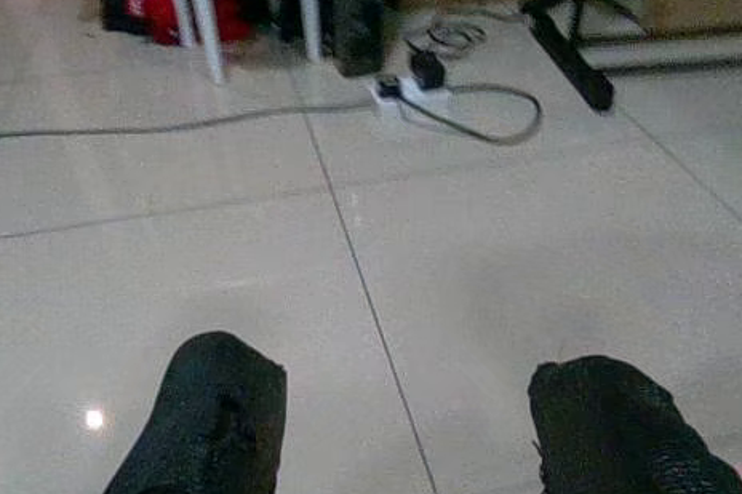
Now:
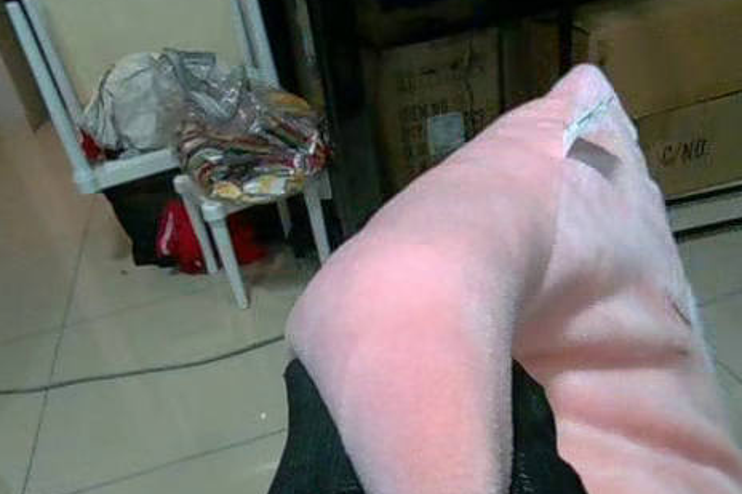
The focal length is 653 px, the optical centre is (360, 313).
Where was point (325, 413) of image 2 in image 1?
on the gripper
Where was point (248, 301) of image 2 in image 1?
[224, 77]
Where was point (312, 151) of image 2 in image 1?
out of view
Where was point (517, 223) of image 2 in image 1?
out of view
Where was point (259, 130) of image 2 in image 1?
out of view
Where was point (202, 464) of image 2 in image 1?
[155, 223]
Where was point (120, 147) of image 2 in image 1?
out of view
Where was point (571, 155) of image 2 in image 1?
out of view
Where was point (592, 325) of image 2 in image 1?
out of view
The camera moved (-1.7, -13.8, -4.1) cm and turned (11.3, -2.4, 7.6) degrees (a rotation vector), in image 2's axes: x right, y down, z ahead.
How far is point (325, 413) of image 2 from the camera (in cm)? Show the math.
In image 1: it moves with the camera, so can't triangulate
Estimated depth ≈ 6.8 cm
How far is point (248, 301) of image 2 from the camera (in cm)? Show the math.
In image 1: (224, 77)
Lens distortion: small
Corrected for the turn = (224, 77) rotated by (-11.3, 2.4, -7.6) degrees = (238, 232)
Parallax in y = 232 - 301 = -69 px
Pixels from centre = 232 - 313 = -81 px
Depth = (focal length × move down - pixels from centre × move ahead) / parallax = (653 × (-13.8) - (-81) × (-4.1)) / (-69) = (-9011.4 - 332.1) / (-69) = -9343.5 / (-69) = 135.4 cm
